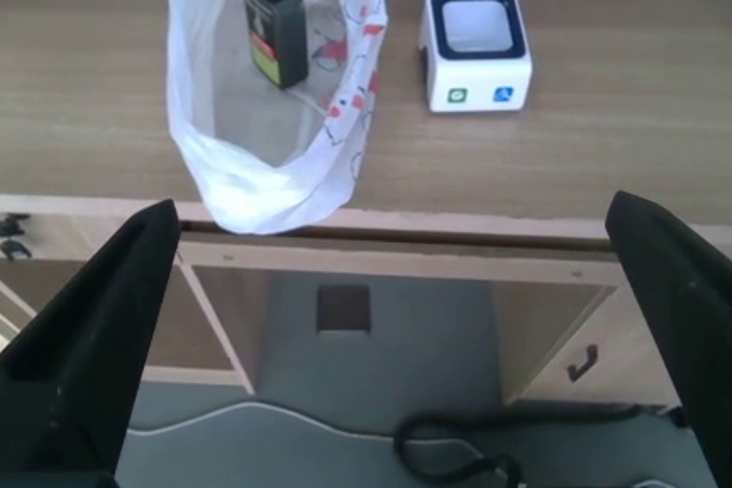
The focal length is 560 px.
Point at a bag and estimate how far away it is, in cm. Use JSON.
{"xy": [268, 141], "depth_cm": 53.4}
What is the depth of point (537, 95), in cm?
57.0
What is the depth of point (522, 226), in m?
0.497
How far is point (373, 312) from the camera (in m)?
1.218
